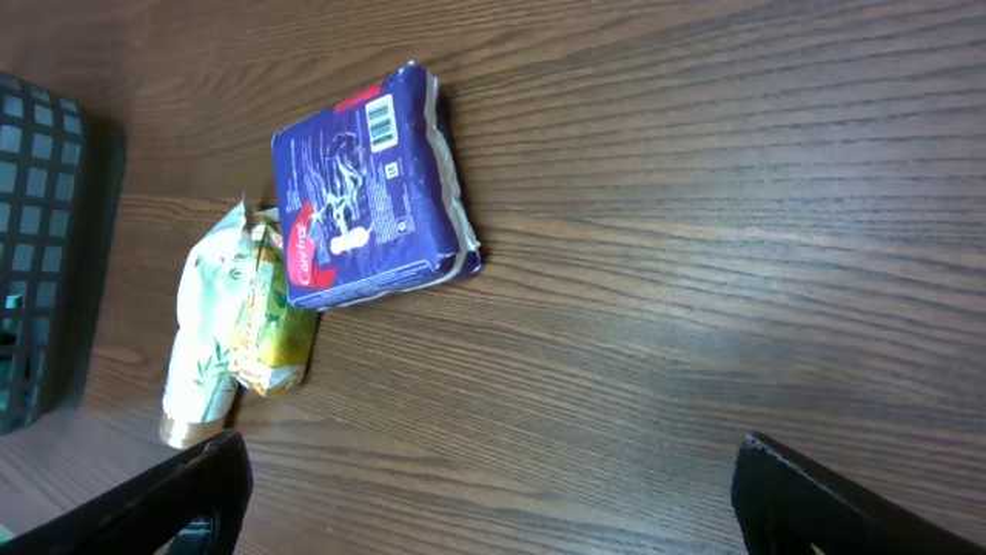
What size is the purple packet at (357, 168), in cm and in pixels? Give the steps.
Real span ≈ 12.4 cm
Edges: (341, 102), (388, 291)
Span in pixels = √((388 - 341)² + (291 - 102)²) = 195 px
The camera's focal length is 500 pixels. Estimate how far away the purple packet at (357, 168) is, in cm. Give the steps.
Depth = focal length × real span / span in pixels = 500 × 12.4 / 195 = 31.8 cm
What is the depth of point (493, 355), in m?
0.32
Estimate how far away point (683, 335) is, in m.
0.27
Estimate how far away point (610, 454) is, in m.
0.28
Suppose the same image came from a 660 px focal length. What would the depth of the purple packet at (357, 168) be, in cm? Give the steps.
Depth = focal length × real span / span in pixels = 660 × 12.4 / 195 = 42.0 cm
